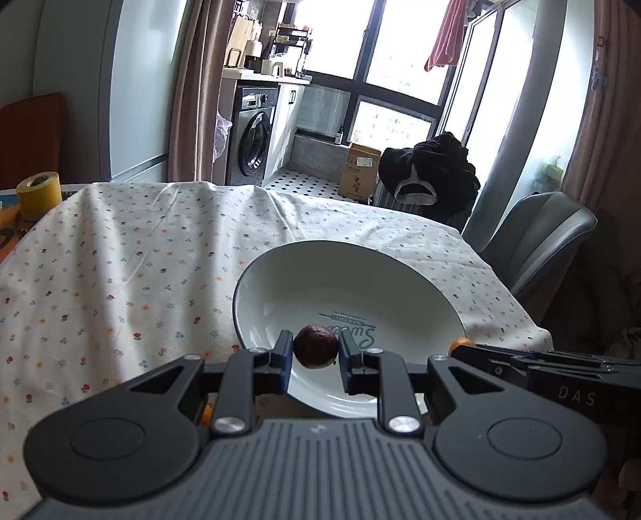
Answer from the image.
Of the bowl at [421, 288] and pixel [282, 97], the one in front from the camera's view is the bowl at [421, 288].
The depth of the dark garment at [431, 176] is 1.11 m.
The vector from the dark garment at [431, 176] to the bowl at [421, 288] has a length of 0.97 m.
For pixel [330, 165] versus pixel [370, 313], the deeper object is pixel [330, 165].
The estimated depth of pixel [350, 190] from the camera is 2.44 m.
